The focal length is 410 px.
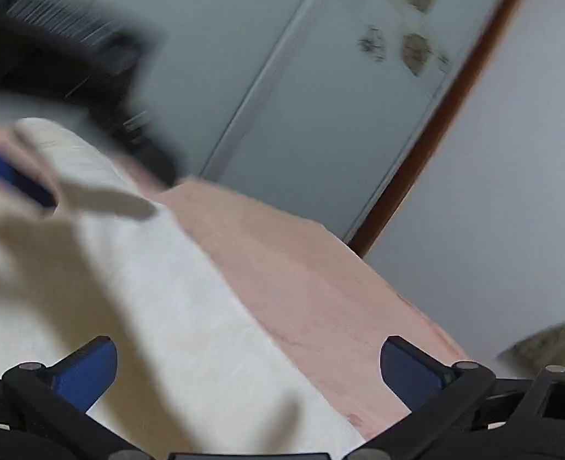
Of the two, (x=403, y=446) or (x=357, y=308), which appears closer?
(x=403, y=446)

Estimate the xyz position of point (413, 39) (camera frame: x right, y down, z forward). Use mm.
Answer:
(443, -635, 1214)

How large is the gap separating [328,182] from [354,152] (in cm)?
13.6

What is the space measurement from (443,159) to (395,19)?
0.62 meters

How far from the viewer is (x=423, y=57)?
1.30m

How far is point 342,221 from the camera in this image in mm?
1572

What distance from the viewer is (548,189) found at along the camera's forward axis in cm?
125.0

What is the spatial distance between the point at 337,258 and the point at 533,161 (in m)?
1.09

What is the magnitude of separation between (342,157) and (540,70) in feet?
3.08

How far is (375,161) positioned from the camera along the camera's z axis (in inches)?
58.13

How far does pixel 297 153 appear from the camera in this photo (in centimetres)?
120.8

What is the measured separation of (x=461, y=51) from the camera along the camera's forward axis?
141.3 cm

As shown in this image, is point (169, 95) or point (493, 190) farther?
point (493, 190)

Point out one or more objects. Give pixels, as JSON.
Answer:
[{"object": "pants", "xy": [156, 293]}]

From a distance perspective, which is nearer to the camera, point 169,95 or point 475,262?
point 169,95

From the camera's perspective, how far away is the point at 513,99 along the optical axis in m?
1.39

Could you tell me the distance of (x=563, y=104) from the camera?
1.25 metres

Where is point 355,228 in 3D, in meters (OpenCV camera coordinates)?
(0.297, -0.007, 1.660)
